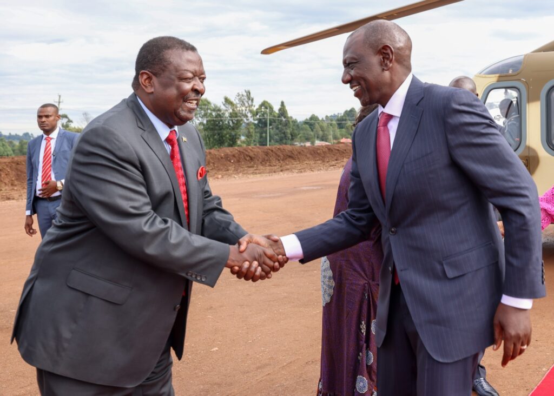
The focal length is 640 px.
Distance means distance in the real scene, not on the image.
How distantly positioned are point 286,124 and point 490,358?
1551 inches

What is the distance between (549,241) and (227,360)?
7.31m

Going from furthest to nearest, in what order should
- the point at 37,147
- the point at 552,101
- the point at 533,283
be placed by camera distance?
the point at 552,101 → the point at 37,147 → the point at 533,283

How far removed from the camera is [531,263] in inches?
103

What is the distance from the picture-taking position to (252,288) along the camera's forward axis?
7.86m

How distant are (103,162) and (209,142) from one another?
115 ft

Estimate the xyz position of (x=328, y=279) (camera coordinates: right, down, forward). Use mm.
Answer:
(342, 538, 4230)

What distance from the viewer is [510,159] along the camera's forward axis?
8.54ft

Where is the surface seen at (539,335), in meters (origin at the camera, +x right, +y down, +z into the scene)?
(2.43, 1.27, 5.92)

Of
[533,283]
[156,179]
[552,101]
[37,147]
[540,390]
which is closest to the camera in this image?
[533,283]

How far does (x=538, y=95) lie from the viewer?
32.0ft

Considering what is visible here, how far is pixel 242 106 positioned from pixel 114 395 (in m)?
44.4

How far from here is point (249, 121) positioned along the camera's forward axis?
4144cm

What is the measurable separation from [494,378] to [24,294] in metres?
3.57

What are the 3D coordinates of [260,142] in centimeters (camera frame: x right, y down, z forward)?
(-110, -372, 4253)

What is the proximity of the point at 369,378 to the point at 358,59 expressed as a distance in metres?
2.05

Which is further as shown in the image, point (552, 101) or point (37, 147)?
point (552, 101)

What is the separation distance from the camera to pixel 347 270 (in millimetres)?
4117

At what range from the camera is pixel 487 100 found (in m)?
10.4

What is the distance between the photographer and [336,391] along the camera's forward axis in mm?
4133

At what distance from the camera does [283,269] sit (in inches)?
351

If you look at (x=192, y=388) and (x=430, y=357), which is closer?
(x=430, y=357)
